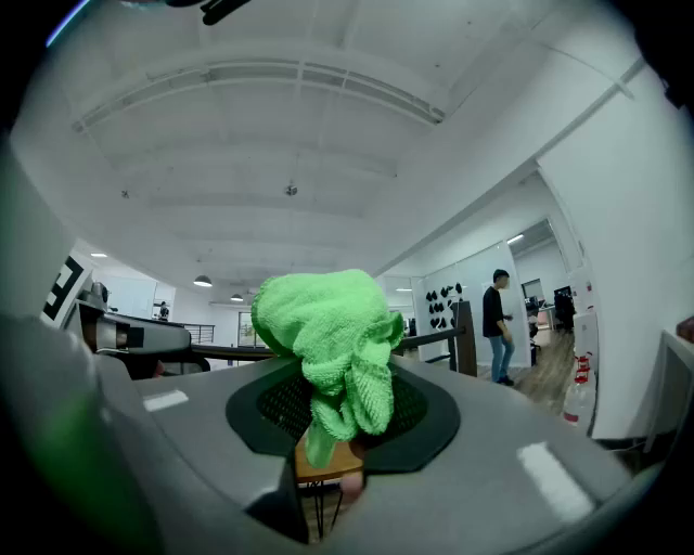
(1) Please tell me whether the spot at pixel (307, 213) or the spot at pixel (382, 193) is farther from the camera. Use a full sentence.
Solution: Of the spot at pixel (307, 213) and the spot at pixel (382, 193), the one sitting further away is the spot at pixel (307, 213).
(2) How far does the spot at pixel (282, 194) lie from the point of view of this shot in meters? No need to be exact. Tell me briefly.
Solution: The depth of the spot at pixel (282, 194) is 2.9 m.
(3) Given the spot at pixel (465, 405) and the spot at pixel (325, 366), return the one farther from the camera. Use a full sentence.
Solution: Checking the spot at pixel (465, 405) against the spot at pixel (325, 366), the farther from the camera turns out to be the spot at pixel (325, 366).
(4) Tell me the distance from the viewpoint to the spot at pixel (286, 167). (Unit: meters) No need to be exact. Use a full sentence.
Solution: The spot at pixel (286, 167) lies at roughly 2.4 m from the camera.
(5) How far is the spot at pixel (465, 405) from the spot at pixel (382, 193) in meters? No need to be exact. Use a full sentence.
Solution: The distance from the spot at pixel (465, 405) to the spot at pixel (382, 193) is 3.4 m.
